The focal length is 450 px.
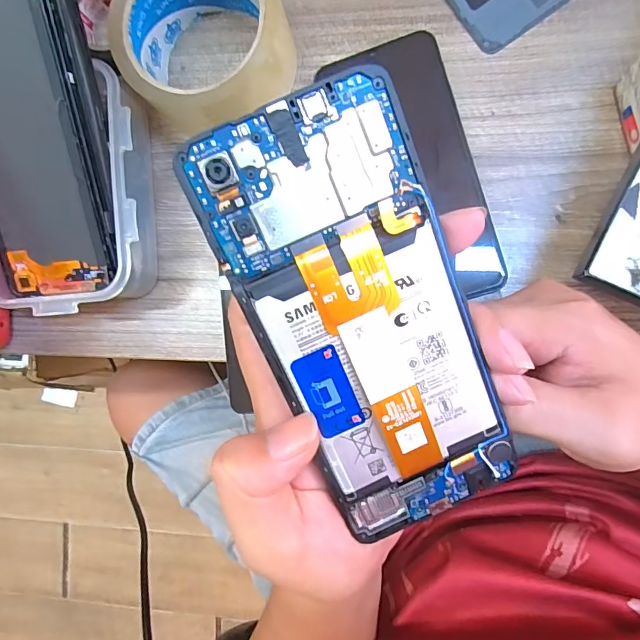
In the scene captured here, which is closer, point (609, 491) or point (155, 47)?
point (155, 47)

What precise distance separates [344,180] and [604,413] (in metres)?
0.132

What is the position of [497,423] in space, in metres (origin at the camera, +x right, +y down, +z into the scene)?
(0.070, 0.041, 0.177)

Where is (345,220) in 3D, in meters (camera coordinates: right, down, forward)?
(0.008, -0.033, 0.151)

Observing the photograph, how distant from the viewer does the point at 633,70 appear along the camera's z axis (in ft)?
0.780

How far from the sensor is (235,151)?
0.458 ft

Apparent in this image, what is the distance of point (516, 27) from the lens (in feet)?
0.879

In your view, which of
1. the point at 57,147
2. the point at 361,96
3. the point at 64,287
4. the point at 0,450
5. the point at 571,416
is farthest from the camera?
the point at 0,450

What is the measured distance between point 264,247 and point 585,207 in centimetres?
21.0

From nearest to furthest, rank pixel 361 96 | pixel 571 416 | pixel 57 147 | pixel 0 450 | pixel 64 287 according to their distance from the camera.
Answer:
pixel 361 96
pixel 571 416
pixel 57 147
pixel 64 287
pixel 0 450

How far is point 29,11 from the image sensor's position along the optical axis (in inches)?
8.56

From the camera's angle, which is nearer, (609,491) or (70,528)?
(609,491)

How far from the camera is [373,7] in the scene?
0.281 meters

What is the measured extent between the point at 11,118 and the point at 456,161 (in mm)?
242

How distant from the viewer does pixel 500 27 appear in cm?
26.9

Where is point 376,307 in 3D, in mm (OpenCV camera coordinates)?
(20, -4, 157)

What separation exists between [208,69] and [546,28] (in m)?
0.210

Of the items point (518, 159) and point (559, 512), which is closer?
point (518, 159)

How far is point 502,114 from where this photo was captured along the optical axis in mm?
270

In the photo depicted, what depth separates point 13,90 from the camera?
0.750ft

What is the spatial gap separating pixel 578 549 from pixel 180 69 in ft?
1.329

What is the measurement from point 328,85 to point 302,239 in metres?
0.048

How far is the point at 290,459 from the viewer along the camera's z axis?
154 mm
